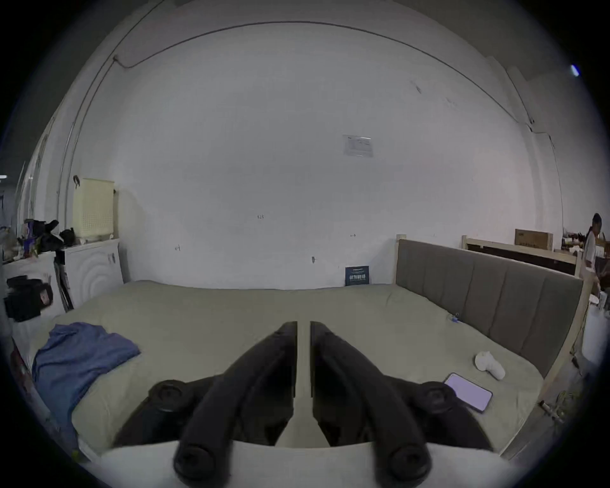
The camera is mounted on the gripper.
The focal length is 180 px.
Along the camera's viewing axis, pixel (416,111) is 107.8 cm out.
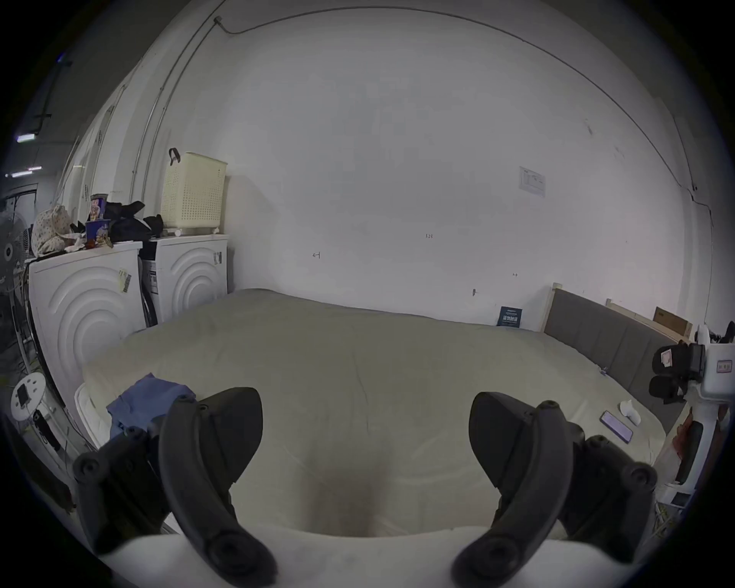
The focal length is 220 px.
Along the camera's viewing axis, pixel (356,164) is 113.0 cm out.
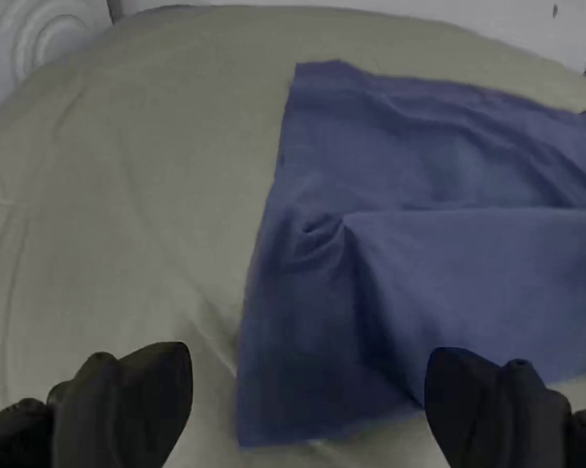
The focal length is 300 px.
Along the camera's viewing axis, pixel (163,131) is 25.3 cm out.
